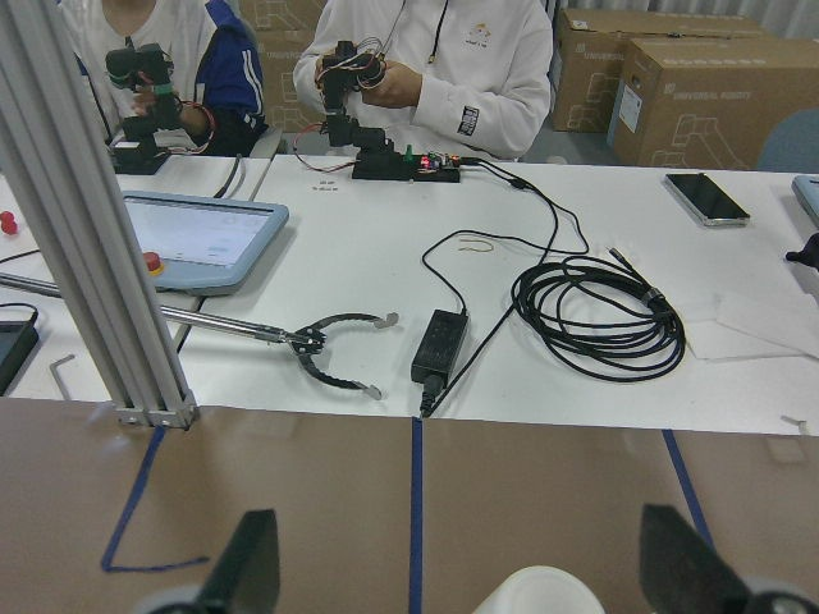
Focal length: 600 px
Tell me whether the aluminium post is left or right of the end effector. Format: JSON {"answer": "left"}
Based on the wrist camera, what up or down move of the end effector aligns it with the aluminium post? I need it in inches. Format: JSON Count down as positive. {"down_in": -2.6}
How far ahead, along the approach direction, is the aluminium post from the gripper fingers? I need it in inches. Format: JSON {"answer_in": 10.8}
